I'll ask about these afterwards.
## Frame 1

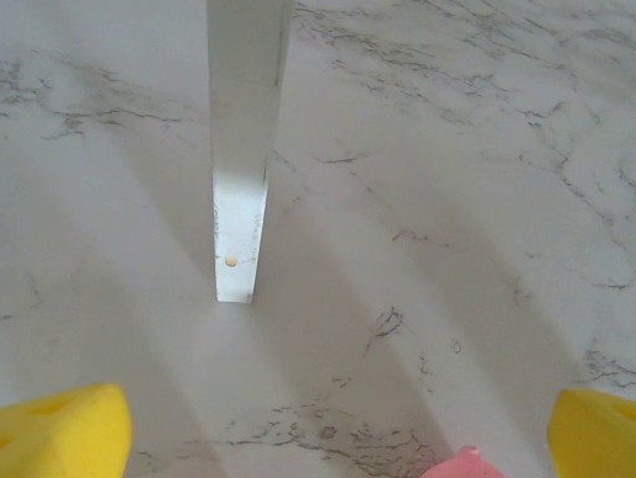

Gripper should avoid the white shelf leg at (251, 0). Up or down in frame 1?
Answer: Down.
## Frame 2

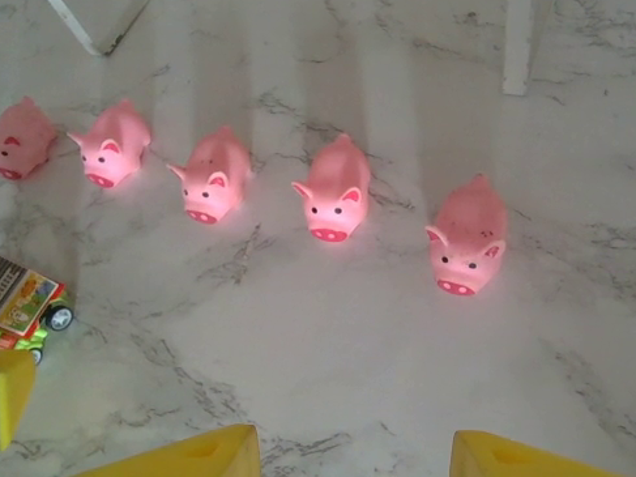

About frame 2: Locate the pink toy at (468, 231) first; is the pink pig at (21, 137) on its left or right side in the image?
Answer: Left.
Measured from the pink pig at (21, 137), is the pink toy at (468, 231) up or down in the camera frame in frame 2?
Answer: Down.
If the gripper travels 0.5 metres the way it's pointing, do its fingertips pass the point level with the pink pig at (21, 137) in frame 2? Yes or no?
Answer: Yes.
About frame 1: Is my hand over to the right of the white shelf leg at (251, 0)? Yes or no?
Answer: Yes.
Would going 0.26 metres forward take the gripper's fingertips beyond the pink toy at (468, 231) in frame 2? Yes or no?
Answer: Yes.
